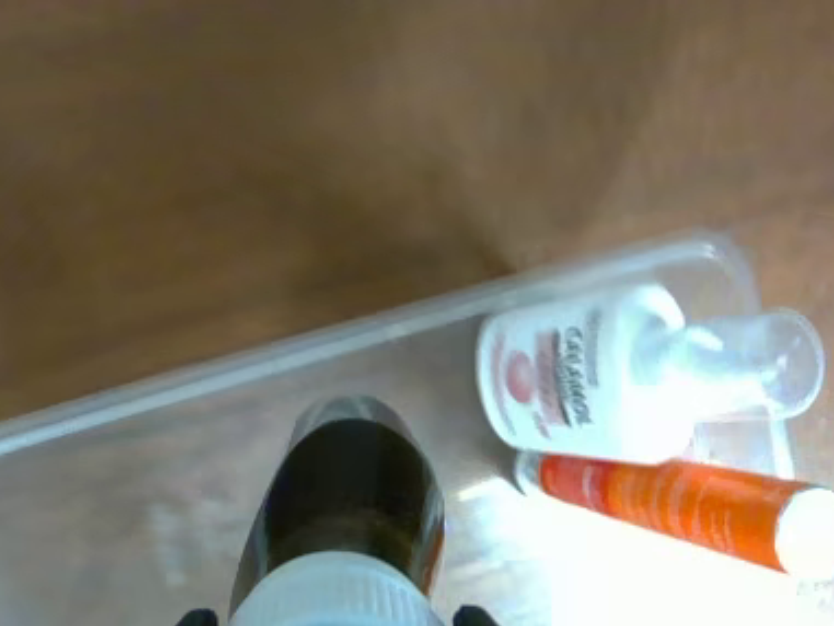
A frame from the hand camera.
* **the white bottle at column 607, row 375 grasp width:** 2 inches
* **the white bottle at column 607, row 375-the orange tube at column 771, row 522 closer to camera:** the orange tube
